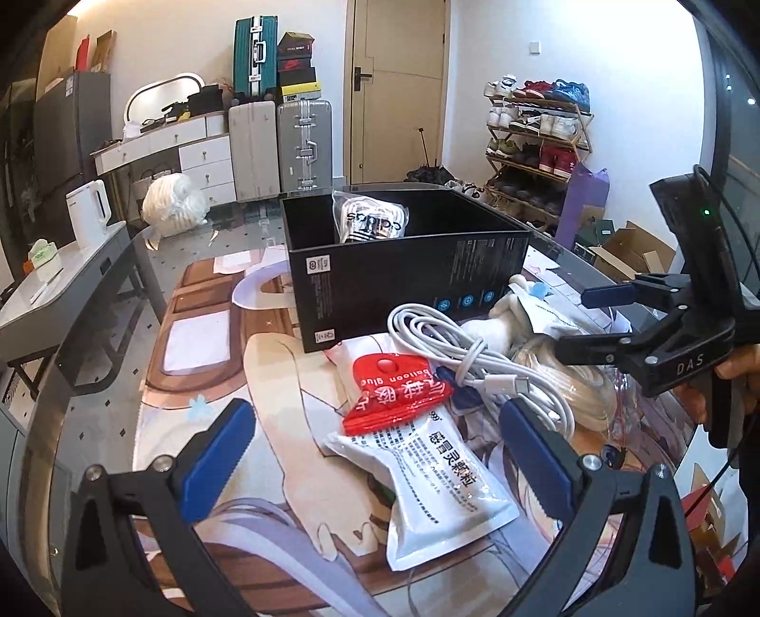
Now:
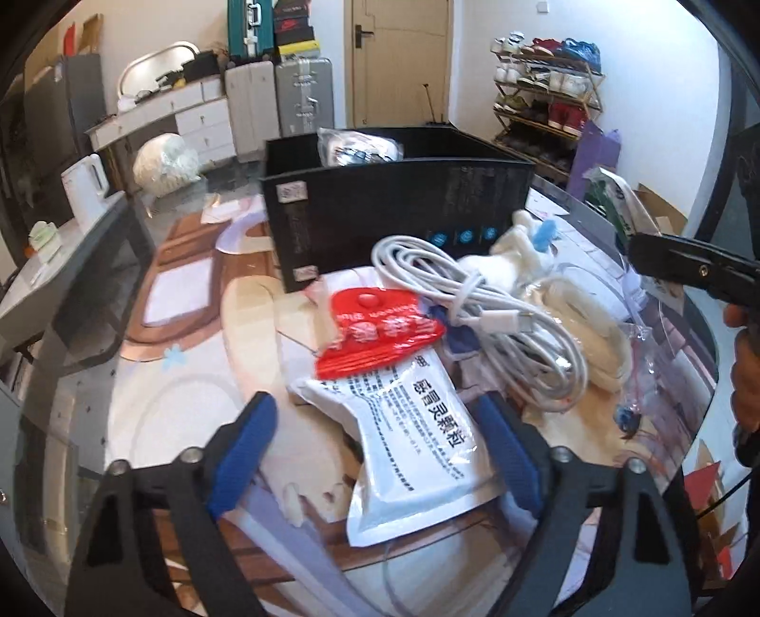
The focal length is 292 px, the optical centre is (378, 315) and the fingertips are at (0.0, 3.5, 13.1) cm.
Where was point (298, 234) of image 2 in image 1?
[321, 302]
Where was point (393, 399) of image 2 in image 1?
[413, 449]
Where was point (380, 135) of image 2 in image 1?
[389, 200]
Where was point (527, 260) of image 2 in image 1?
[521, 322]
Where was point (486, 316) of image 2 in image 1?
[489, 380]
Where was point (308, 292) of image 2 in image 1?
[329, 354]
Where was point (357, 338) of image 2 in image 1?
[380, 400]
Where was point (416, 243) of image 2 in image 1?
[426, 310]
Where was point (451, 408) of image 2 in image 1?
[463, 455]
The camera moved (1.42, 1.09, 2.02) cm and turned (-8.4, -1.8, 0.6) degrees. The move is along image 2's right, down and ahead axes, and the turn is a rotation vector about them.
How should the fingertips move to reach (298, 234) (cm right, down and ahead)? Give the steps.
Match in image 1: (321, 302)
Lens distortion: too large to triangulate
Depth ≈ 14.9 cm
Right of the camera ≈ -4.3 cm
Down from the camera ≈ -4.4 cm
From the fingertips = (right, down, depth) - fingertips = (-4.3, -4.4, 14.9) - (0.0, 3.5, 13.1) = (-4.3, -7.9, 1.8) cm
Would the fingertips close on that exact spot? no
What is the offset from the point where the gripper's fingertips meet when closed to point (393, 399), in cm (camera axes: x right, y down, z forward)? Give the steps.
Match in image 1: (413, 449)
Lens distortion: too large to triangulate
Depth ≈ 11.9 cm
Right of the camera = (x - centre x) × depth / focal length = (393 - 378) × 11.9 / 292 = 0.6 cm
Down from the camera = (y - centre y) × depth / focal length = (399 - 315) × 11.9 / 292 = 3.4 cm
From the fingertips = (right, down, depth) - fingertips = (0.6, 3.4, 11.9) - (0.0, 3.5, 13.1) = (0.6, -0.1, -1.2) cm
Would the fingertips close on that exact spot? yes
